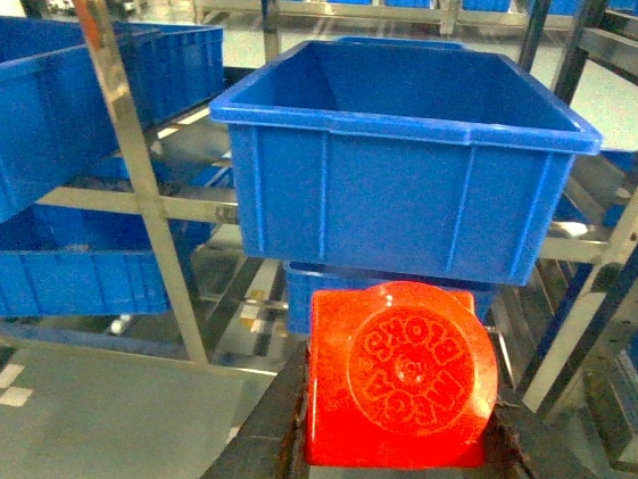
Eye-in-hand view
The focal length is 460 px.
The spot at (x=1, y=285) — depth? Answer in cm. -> about 99.1 cm
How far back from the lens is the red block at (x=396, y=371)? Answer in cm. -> about 7.4 cm
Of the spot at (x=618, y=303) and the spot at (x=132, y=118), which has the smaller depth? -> the spot at (x=132, y=118)
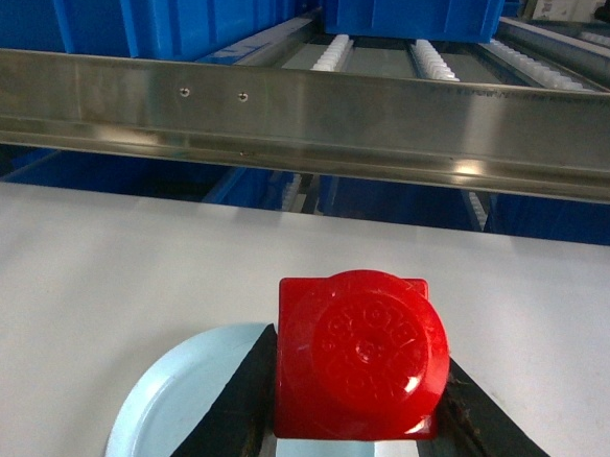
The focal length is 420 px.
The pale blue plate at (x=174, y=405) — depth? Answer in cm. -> about 31.6 cm
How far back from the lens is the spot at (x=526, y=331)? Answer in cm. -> about 38.4 cm
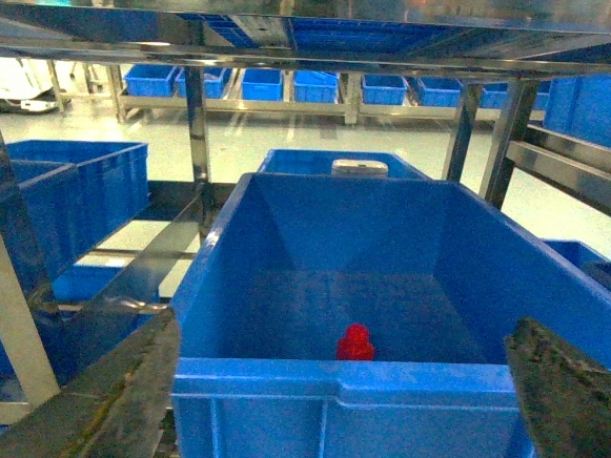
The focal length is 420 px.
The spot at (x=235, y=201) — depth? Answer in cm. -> about 55.0 cm
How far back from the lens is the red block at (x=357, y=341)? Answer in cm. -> about 47.0 cm
